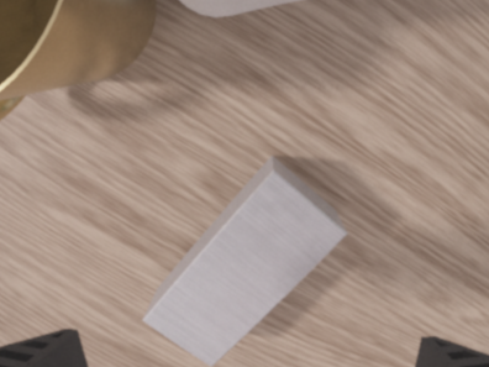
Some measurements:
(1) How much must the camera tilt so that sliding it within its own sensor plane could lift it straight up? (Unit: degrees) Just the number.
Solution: 75
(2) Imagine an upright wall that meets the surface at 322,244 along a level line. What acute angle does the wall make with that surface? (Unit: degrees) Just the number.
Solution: 90
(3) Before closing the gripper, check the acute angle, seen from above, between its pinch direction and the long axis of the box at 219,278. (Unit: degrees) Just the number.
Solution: 49
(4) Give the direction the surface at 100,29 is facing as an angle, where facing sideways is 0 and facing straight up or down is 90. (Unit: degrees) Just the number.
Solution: 2
